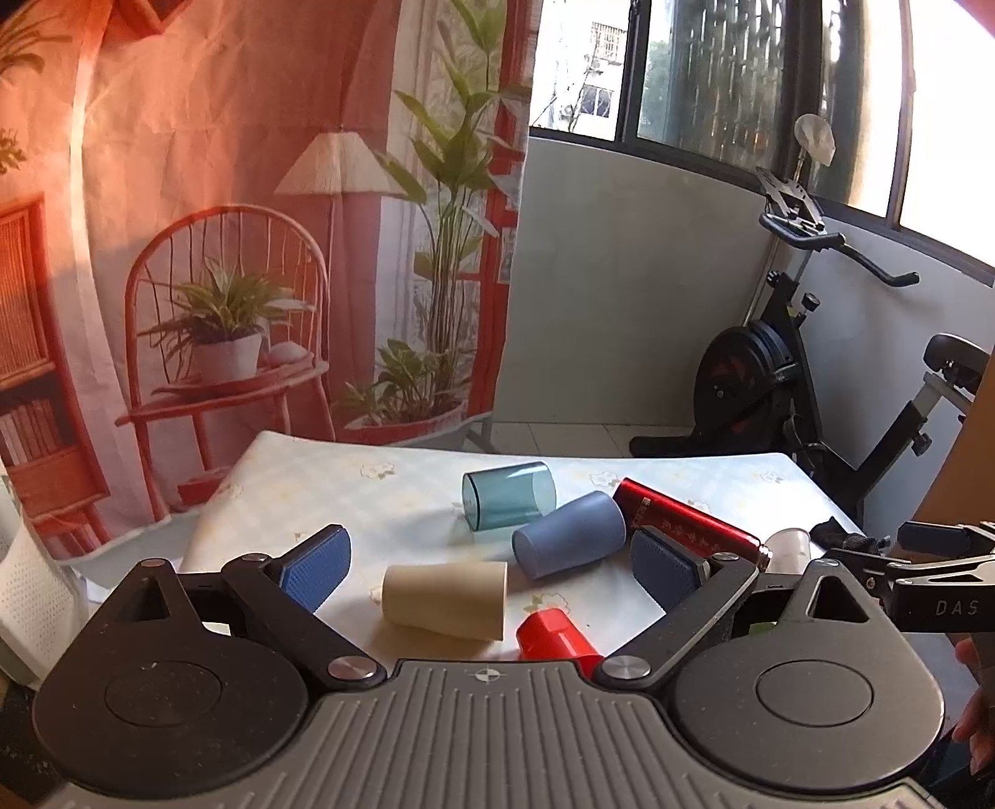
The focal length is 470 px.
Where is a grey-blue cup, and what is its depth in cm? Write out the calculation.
Location: (569, 534)
Edges: (516, 559), (622, 515)
Size in pixels = √((622 - 516)² + (559 - 515)²) = 115 px
Real size ≈ 11.9 cm
Depth = focal length × real size / size in pixels = 470 × 11.9 / 115 = 48.6 cm
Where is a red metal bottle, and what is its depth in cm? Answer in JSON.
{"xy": [688, 526], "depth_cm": 47.9}
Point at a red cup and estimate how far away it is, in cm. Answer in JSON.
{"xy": [555, 635], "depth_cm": 34.7}
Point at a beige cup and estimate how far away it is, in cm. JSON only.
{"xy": [445, 599], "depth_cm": 36.6}
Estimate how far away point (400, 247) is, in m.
0.94
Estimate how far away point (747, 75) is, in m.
1.30
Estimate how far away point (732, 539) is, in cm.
45.6
